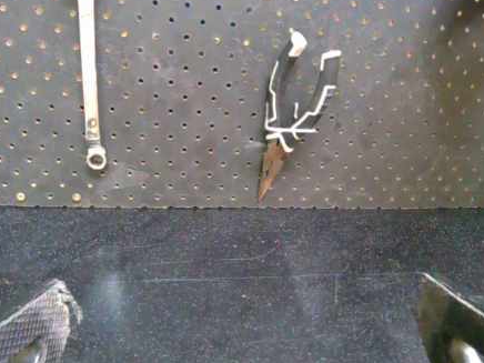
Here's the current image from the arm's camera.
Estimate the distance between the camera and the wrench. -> 34.5 centimeters.
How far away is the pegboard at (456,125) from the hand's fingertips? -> 37.3 centimeters.
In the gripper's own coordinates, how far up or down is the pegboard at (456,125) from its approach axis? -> 5.6 centimeters down.
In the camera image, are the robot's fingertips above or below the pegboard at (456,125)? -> Below.
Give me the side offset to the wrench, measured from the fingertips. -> 14.6 centimeters left.
